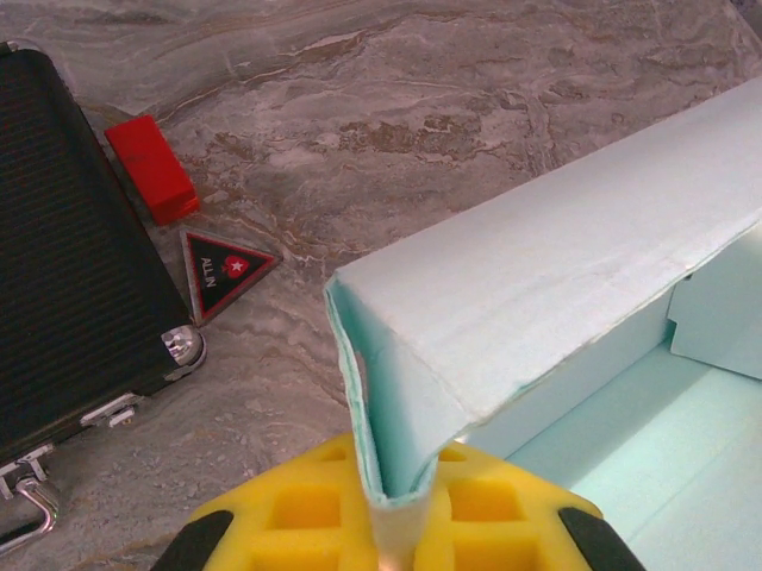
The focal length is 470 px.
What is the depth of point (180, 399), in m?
0.280
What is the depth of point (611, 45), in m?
0.450
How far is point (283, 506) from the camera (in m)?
0.068
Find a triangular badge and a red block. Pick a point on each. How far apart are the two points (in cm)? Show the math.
Triangular badge: at (223, 268), depth ≈ 30.0 cm
Red block: at (151, 165), depth ≈ 28.6 cm
Gap in the image plane ≈ 7.4 cm
Depth gap = 30.0 - 28.6 = 1.4 cm
Total distance = √(gap in the image plane² + depth gap²) = √(7.4² + 1.4²) = 7.5 cm
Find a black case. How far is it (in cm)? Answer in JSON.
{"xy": [97, 327], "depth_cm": 22.0}
